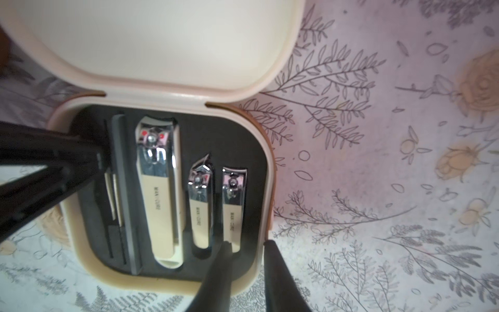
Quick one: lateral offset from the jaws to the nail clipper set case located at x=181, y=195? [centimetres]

3.6 cm to the left

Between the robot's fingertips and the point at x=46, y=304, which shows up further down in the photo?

the point at x=46, y=304

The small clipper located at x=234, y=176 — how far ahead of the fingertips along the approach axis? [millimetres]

13 mm

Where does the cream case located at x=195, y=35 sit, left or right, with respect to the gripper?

left

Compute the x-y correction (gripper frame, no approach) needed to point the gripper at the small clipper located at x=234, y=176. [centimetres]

0.7 cm to the left and 3.8 cm up

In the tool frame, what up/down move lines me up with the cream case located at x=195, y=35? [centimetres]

9.5 cm up

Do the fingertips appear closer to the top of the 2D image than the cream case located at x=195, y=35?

no

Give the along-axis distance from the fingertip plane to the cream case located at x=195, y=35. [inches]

0.5 in

